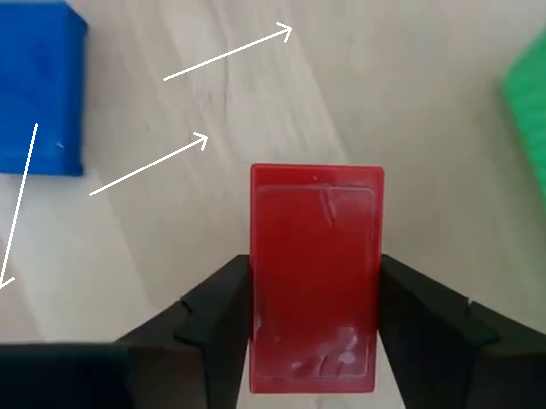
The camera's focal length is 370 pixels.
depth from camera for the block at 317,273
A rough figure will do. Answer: 91 mm
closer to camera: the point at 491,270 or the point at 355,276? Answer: the point at 355,276
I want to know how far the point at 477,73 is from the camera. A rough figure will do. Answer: 144 mm
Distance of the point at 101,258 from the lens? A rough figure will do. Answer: 149 mm
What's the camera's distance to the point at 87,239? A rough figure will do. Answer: 149 mm
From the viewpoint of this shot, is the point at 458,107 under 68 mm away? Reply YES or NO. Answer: NO
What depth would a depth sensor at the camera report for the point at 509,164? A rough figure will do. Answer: 144 mm
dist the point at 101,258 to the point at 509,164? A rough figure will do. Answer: 167 mm
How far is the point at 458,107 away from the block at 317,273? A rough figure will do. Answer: 99 mm
